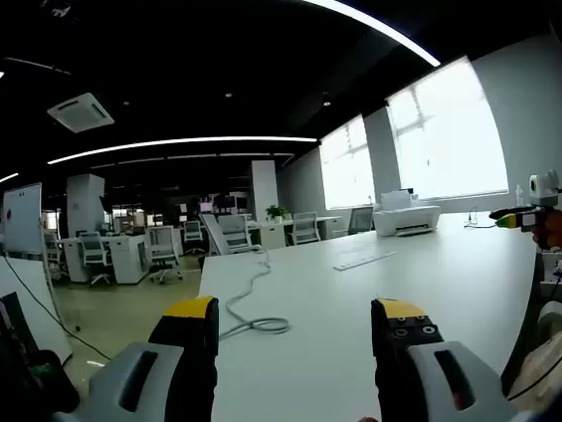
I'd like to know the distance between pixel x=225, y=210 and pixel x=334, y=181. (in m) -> 3.018
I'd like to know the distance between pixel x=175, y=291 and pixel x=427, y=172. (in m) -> 3.927
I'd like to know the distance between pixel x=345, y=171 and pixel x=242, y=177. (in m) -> 3.080
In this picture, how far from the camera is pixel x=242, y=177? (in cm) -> 601.5
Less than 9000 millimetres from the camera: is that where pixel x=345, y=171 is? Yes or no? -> yes
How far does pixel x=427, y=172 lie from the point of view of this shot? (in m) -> 2.451
